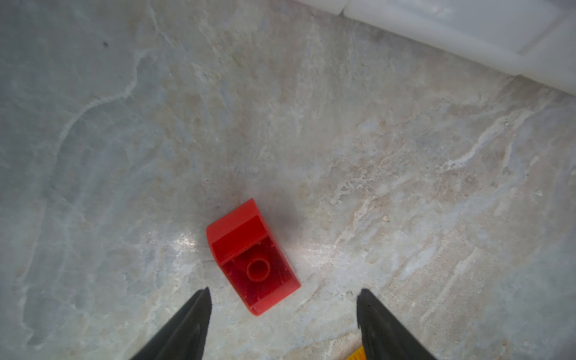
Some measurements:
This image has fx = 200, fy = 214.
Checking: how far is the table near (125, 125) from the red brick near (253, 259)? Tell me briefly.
Roughly 0.097 metres.
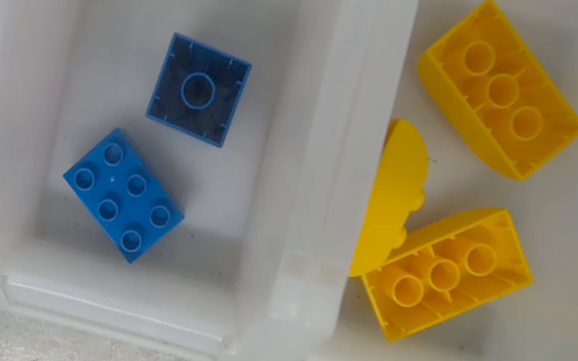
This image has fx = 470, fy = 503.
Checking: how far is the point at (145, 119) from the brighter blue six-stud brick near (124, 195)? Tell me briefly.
Roughly 0.038 metres.
